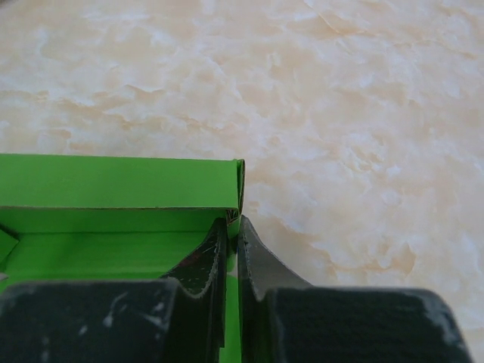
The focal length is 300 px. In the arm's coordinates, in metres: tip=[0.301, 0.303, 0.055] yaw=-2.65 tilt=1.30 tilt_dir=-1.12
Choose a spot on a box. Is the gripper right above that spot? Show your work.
Box: at (114, 182)
Where the gripper would land: (234, 224)
Gap right in the picture ≈ -0.048 m
Gap up in the picture ≈ 0.001 m
Picture right, in the arm's axes = (cos(yaw), sin(yaw)) = (cos(-2.65), sin(-2.65)) = (-0.882, -0.472)
Picture up, in the arm's axes = (-sin(yaw), cos(yaw)) = (0.472, -0.882)
Move = gap right × picture right + gap up × picture up = -0.048 × (-0.882, -0.472) + 0.001 × (0.472, -0.882) = (0.043, 0.022) m
New position = tip + move = (0.301, 0.303) + (0.043, 0.022) = (0.344, 0.325) m
Distance to move = √(0.043² + 0.022²) = 0.048 m
Lined up (within 0.02 m)? 0.048 ≥ 0.02, so no
